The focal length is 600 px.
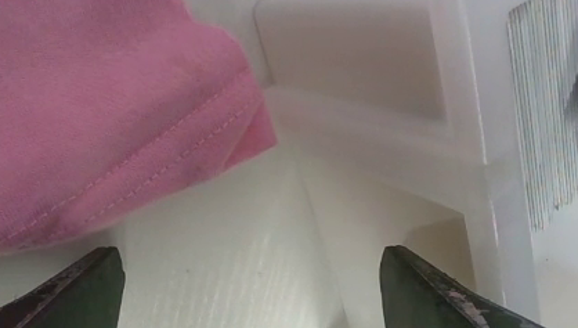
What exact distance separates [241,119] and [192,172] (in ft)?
0.056

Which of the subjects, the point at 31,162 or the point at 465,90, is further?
the point at 31,162

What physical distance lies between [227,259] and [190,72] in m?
0.059

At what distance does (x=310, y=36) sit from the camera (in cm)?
13.8

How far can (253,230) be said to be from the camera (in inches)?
6.81

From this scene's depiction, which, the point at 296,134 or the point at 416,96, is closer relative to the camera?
the point at 416,96

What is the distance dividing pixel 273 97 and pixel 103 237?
57 mm

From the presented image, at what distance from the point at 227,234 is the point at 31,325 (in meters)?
0.081

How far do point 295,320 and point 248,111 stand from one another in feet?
0.261

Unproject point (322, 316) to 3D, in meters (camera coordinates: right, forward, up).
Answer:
(0.011, 0.196, -0.050)

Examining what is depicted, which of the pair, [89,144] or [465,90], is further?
[89,144]

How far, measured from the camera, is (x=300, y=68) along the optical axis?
14.7 centimetres

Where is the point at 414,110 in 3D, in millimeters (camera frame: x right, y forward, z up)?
(23, 114, 10)

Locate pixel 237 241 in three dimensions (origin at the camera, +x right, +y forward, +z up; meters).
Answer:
(-0.015, 0.171, -0.022)

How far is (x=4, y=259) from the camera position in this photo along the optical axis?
0.136 metres

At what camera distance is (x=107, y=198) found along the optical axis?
12.8 cm

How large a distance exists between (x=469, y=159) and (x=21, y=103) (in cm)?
9.1

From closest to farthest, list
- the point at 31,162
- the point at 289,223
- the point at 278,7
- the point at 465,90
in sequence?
the point at 465,90 → the point at 31,162 → the point at 278,7 → the point at 289,223

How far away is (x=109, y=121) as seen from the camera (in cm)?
13.1

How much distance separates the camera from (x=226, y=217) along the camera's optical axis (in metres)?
0.167

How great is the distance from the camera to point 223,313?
0.174 meters

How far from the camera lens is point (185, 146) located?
5.32 inches

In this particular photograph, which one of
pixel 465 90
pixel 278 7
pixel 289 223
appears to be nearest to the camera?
pixel 465 90
